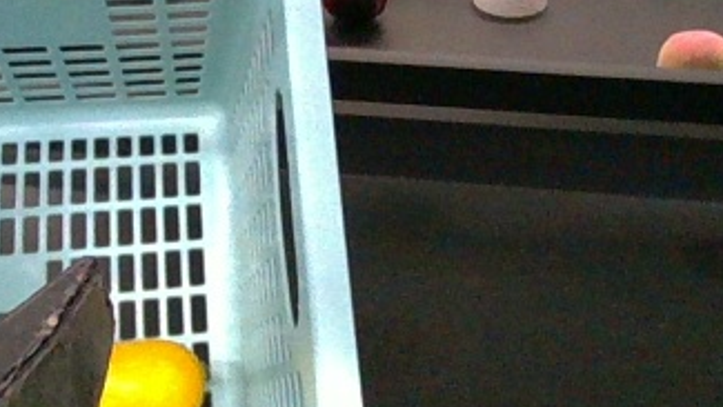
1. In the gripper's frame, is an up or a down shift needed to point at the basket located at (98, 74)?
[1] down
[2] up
1
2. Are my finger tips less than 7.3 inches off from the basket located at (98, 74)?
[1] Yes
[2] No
2
